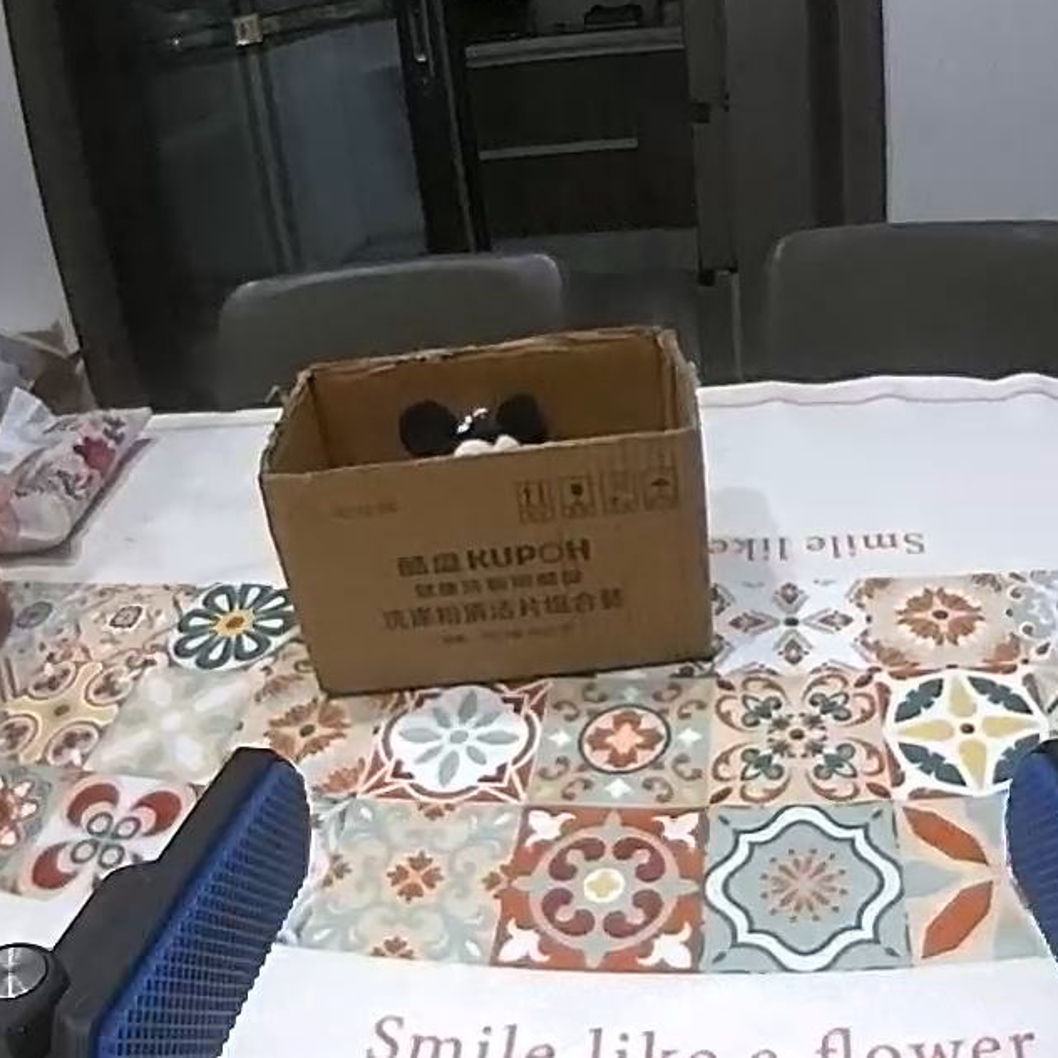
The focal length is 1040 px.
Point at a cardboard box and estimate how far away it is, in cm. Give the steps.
Pixel: (558, 558)
Opposite edges: (273, 534), (704, 489)
Span in the image = √((704 − 273)² + (534 − 489)²) = 433 px
True span ≈ 23.2 cm
Distance = focal length × true span / span in the image = 1040 × 23.2 / 433 = 55.7 cm
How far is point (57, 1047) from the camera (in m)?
0.067
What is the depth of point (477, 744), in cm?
54.9
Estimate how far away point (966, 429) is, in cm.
81.9
